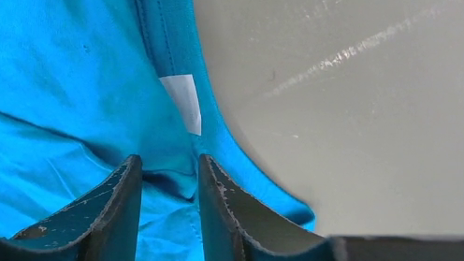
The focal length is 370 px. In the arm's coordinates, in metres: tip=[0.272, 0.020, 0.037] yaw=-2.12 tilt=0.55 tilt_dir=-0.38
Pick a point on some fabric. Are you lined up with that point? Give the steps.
Fabric: pixel (8, 113)
Where the gripper would land: (172, 150)
Error right in the picture ≈ -0.070 m
Error up in the picture ≈ 0.016 m
Picture right, in the arm's axes = (cos(yaw), sin(yaw)) = (cos(-2.12), sin(-2.12)) = (-0.522, -0.853)
Picture up, in the arm's axes = (-sin(yaw), cos(yaw)) = (0.853, -0.522)
Move = error right * picture right + error up * picture up = -0.070 * (-0.522, -0.853) + 0.016 * (0.853, -0.522) = (0.050, 0.051) m
Target = tip + move = (0.272, 0.020) + (0.050, 0.051) = (0.322, 0.071) m
Distance to move = sqrt(0.050^2 + 0.051^2) = 0.071 m
Lined up (within 0.02 m)? 0.071 >= 0.02, so no
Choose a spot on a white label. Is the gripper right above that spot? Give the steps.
White label: pixel (180, 86)
Where the gripper would land: (172, 150)
Error right in the picture ≈ 0.002 m
Error up in the picture ≈ 0.027 m
Picture right, in the arm's axes = (cos(yaw), sin(yaw)) = (cos(-2.12), sin(-2.12)) = (-0.522, -0.853)
Picture up, in the arm's axes = (-sin(yaw), cos(yaw)) = (0.853, -0.522)
Move = error right * picture right + error up * picture up = 0.002 * (-0.522, -0.853) + 0.027 * (0.853, -0.522) = (0.022, -0.016) m
Target = tip + move = (0.272, 0.020) + (0.022, -0.016) = (0.294, 0.004) m
Distance to move = sqrt(0.022^2 + (-0.016)^2) = 0.027 m
Lined up (within 0.02 m)? 0.027 >= 0.02, so no
